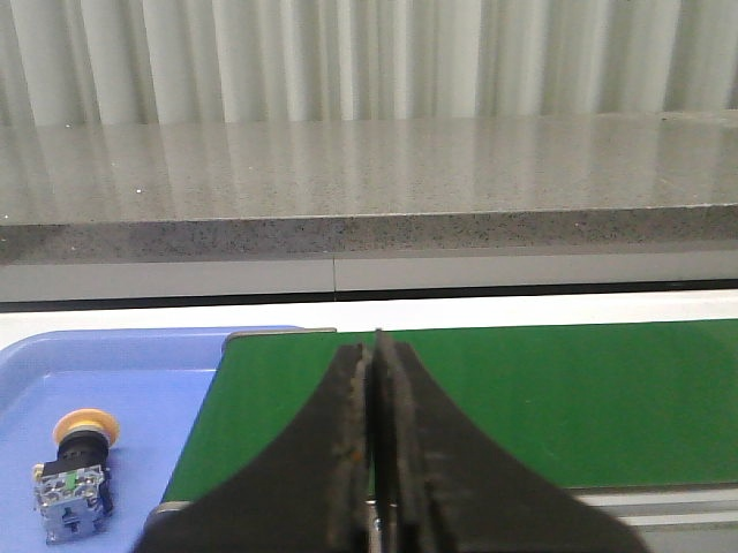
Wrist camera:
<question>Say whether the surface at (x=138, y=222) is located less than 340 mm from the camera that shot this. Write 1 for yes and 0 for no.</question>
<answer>0</answer>
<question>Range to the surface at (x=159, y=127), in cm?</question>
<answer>Around 104.8 cm.</answer>
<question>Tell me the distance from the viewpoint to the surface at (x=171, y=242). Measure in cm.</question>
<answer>Around 56.7 cm.</answer>
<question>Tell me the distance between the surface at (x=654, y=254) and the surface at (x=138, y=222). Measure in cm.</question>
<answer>Around 51.9 cm.</answer>
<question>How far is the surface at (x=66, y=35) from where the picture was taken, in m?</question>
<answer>Around 1.020 m.</answer>
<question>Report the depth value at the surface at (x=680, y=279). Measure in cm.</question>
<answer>Around 59.7 cm.</answer>
